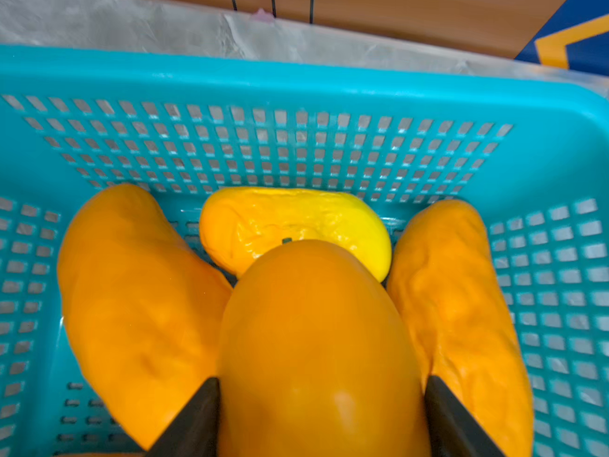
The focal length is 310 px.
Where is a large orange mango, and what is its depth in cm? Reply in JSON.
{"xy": [323, 428], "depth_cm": 7.1}
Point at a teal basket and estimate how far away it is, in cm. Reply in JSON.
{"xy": [18, 128], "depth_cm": 16.1}
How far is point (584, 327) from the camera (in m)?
0.157
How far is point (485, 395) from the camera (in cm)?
15.3
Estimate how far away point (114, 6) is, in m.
0.266
